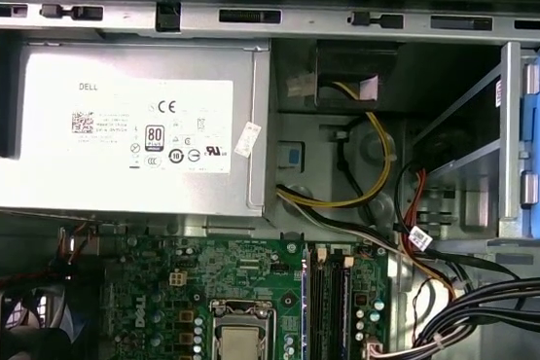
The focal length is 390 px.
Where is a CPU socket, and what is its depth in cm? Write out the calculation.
Position in the image: (240, 321)
Edge pixels: (212, 341), (269, 341)
Size in the image = 269 - 212 = 57 px
Physical size ≈ 4.5 cm
Distance from the camera = focal length × physical size / size in the image = 390 × 4.5 / 57 = 30.8 cm
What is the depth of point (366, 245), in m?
0.31
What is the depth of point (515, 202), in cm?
16.5
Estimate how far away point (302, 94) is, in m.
0.25
